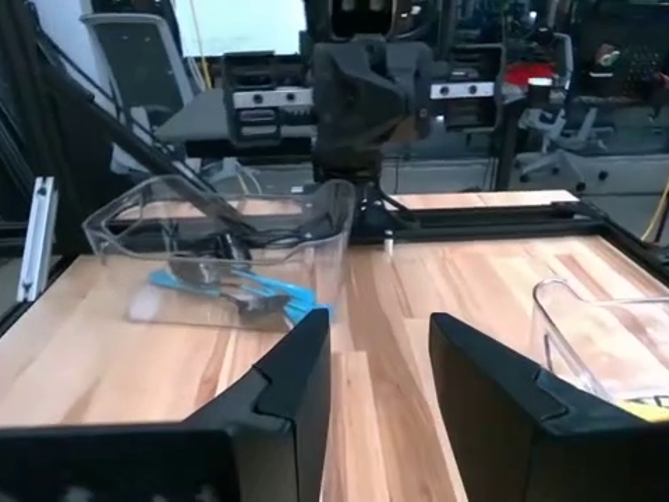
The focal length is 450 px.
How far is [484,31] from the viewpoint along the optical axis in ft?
9.925

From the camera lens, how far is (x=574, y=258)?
0.569 metres

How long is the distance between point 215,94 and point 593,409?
54.08 inches

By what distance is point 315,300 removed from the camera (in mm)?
479

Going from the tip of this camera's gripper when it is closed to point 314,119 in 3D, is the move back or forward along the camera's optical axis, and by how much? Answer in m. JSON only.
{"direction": "forward", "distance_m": 0.185}

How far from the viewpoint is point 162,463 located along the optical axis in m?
0.034

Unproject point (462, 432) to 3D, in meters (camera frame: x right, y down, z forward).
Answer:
(0.024, 0.034, 0.084)

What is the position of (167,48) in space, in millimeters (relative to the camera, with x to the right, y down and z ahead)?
(-665, -811, 1806)

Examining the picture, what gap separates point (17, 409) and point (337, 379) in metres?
0.261

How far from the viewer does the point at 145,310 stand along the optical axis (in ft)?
1.551

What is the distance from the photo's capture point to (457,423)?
0.085 meters

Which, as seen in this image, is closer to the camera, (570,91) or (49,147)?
(49,147)

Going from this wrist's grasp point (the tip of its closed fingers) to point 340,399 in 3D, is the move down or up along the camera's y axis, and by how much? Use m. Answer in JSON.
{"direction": "down", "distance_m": 0.104}

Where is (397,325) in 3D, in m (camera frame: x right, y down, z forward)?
(0.065, 0.076, 0.456)

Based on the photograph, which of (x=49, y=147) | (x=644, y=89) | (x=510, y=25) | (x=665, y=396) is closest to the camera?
(x=665, y=396)

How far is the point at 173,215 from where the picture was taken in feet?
1.914

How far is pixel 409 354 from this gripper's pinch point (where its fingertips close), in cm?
32.3

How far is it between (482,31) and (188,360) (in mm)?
3271

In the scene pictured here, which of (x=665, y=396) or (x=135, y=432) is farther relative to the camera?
(x=665, y=396)

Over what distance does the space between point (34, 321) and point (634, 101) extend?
2416 mm

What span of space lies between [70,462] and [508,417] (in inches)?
2.24

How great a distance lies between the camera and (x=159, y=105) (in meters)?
2.071

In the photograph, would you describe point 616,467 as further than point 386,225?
No

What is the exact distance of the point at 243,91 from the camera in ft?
0.958

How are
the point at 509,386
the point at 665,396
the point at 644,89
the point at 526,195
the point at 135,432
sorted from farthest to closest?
the point at 644,89 → the point at 526,195 → the point at 665,396 → the point at 509,386 → the point at 135,432

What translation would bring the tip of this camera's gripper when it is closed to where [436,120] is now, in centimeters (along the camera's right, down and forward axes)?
(5.8, -11.0, 20.4)

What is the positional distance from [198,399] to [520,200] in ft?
1.908
